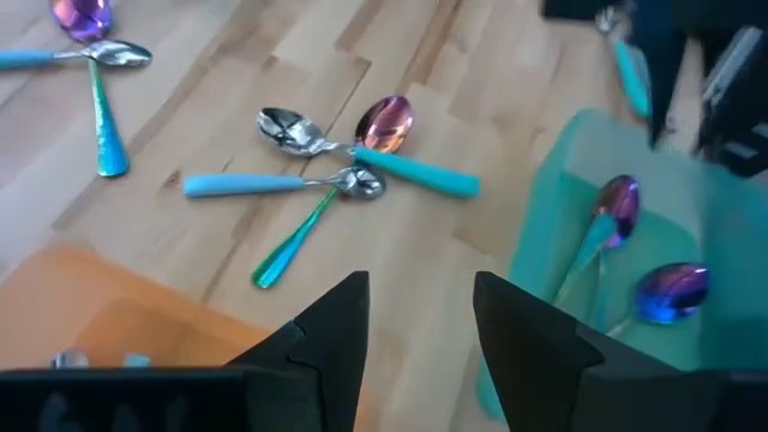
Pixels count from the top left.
- Would someone who claims the purple spoon located at x=91, y=29 lies left of the image centre be mistaken?
- No
- Working right-to-left across the frame, which of the pale-blue handle located at x=449, y=181 and the purple spoon located at x=91, y=29 gets handled last, the purple spoon located at x=91, y=29 or the pale-blue handle located at x=449, y=181?
- The purple spoon
- Were the pale-blue handle located at x=449, y=181 dragged directly away from the gripper, would it drift right or left in this view?
- Right
- If the photo is revealed on screen with a downward wipe, which of the pale-blue handle located at x=449, y=181 or the purple spoon located at x=91, y=29 shows up first?
- The purple spoon
